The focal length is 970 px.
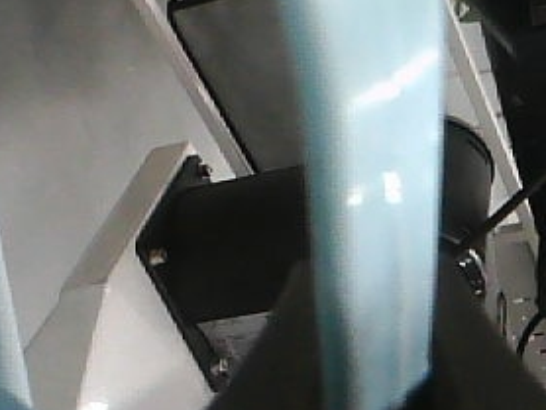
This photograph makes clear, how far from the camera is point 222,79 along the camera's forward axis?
1249mm

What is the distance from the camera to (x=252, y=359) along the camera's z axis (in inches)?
3.73

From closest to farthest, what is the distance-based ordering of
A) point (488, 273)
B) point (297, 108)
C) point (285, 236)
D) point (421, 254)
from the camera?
point (421, 254)
point (488, 273)
point (285, 236)
point (297, 108)

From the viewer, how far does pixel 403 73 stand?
0.246 feet

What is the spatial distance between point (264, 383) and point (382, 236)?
2.0cm

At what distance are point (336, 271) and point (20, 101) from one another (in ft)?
5.12

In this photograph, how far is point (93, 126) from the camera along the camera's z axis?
174.1cm

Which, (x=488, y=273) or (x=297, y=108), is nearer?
(x=488, y=273)

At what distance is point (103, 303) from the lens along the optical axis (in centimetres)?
51.6

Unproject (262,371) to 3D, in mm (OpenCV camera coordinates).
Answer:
(-1, 15, 92)

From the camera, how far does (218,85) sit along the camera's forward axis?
1257 mm

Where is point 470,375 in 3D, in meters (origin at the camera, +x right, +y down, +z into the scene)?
(0.019, 0.016, 0.093)

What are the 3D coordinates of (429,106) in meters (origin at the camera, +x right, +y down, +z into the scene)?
(0.013, -0.008, 0.080)

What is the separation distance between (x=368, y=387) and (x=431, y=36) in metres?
0.03

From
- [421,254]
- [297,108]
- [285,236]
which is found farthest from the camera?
[297,108]

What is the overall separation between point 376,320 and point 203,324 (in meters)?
0.44

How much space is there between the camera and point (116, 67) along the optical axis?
1.83 metres

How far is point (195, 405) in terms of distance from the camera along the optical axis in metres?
0.54

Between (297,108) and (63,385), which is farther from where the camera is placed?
(297,108)

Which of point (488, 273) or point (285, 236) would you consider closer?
point (488, 273)

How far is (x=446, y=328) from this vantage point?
0.334 feet

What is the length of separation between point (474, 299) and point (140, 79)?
182.6 centimetres
